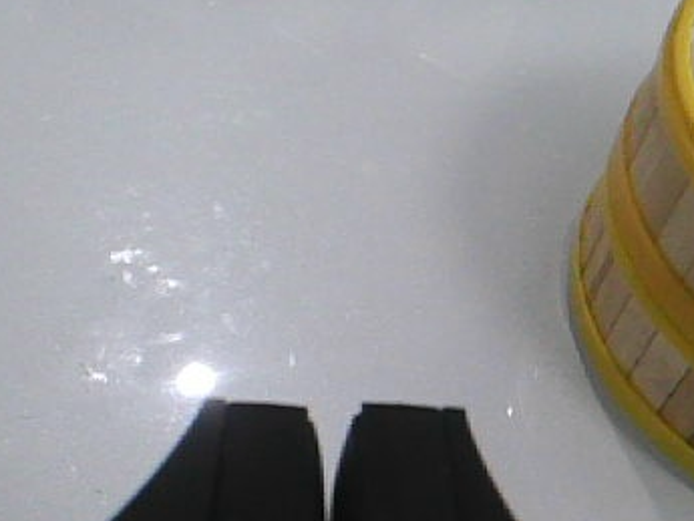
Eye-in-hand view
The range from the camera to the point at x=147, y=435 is 382 mm.
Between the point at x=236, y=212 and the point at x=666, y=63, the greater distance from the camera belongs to the point at x=236, y=212.
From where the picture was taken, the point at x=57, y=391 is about 390 mm away.
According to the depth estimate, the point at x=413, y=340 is 421 mm from the camera.
